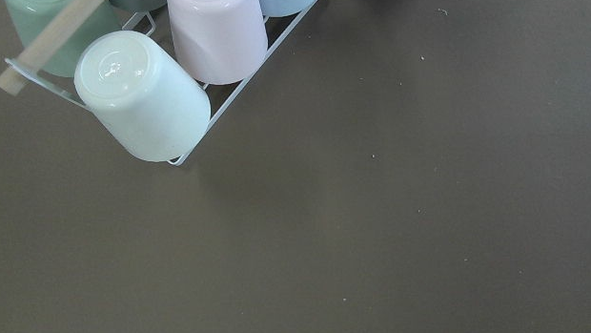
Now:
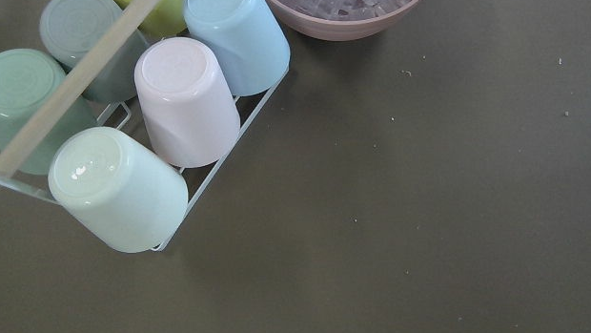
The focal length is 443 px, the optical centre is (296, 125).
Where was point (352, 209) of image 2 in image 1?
[370, 144]
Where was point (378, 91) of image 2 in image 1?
[411, 27]
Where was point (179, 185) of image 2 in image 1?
[202, 101]
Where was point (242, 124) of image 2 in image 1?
[269, 46]
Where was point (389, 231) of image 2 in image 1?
[404, 170]
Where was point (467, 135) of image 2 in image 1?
[497, 82]
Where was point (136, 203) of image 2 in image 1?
[160, 112]
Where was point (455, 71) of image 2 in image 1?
[494, 14]
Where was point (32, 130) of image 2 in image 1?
[60, 26]
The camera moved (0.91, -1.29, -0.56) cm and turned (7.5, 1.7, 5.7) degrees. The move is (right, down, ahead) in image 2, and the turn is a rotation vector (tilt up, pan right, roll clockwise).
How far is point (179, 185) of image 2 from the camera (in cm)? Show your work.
Match in image 1: (202, 101)
Lens distortion: small
Corrected for the turn = (202, 101) rotated by (-7.5, -1.7, -5.7) degrees = (189, 169)
Disparity in y = 169 − 185 = -16 px
Pixels from centre = 169 − 125 = 44 px
Depth = (focal length × move down − pixels from centre × move ahead) ÷ disparity = (443 × (-1.29) − 44 × (-0.56)) ÷ (-16) = (-571.47 − (-24.64)) ÷ (-16) = -546.83 ÷ (-16) = 34.2 cm
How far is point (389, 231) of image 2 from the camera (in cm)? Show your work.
Match in image 1: (404, 170)
Lens distortion: small
Corrected for the turn = (404, 170) rotated by (-7.5, -1.7, -5.7) degrees = (399, 219)
Disparity in y = 219 − 231 = -12 px
Pixels from centre = 219 − 125 = 94 px
Depth = (focal length × move down − pixels from centre × move ahead) ÷ disparity = (443 × (-1.29) − 94 × (-0.56)) ÷ (-12) = (-571.47 − (-52.64)) ÷ (-12) = -518.83 ÷ (-12) = 43.2 cm
